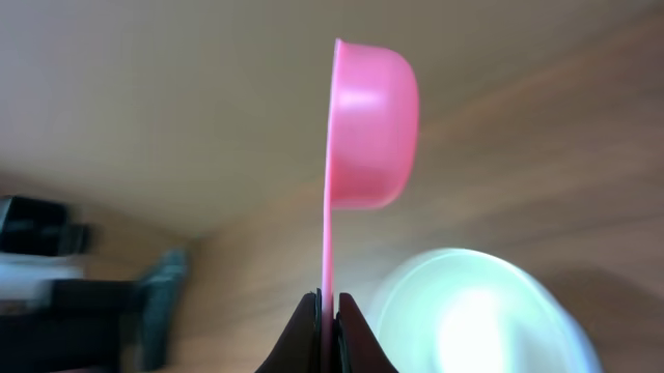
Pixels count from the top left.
Could you estimate how far the spot at pixel (353, 263) is from the camera?
510 millimeters
Could you estimate how far the spot at pixel (306, 20) is from the camera?
397 millimeters
Could you estimate how far the spot at pixel (488, 204) is from the camera?
404 millimeters
Could you estimate how far the spot at pixel (248, 164) is from the camera?
637 millimeters
Could you estimate how far the spot at pixel (284, 315) is from the camera?
562 millimeters
Could you estimate how far the spot at pixel (64, 148) is from the camera?
598 millimeters
Please report the distance between the lens and the spot at pixel (115, 323).
224 millimeters
The spot at pixel (248, 164) and the spot at pixel (284, 315): distance?
280 millimeters
